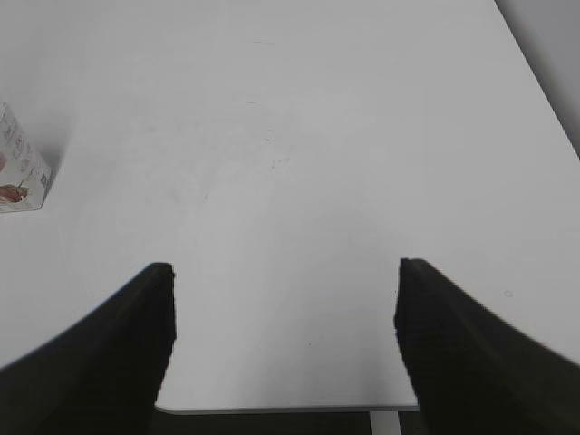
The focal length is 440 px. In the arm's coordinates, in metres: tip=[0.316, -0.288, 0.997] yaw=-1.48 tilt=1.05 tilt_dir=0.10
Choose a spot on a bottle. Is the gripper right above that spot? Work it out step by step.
Bottle: pixel (19, 172)
Spot straight below the gripper: (287, 430)
Error right in the image ≈ -0.226 m
Error up in the image ≈ 0.197 m
Image right, in the arm's axes = (cos(yaw), sin(yaw)) = (cos(-1.48), sin(-1.48)) = (0.091, -0.996)
Image up, in the arm's axes = (-sin(yaw), cos(yaw)) = (0.996, 0.091)
Move = error right × image right + error up × image up = -0.226 × (0.091, -0.996) + 0.197 × (0.996, 0.091) = (0.176, 0.243) m
Goal = tip + move = (0.316, -0.288) + (0.176, 0.243) = (0.492, -0.045) m
Length of the move = √(0.176² + 0.243²) = 0.300 m
Lined up (within 0.02 m)? 0.300 ≥ 0.02, so no
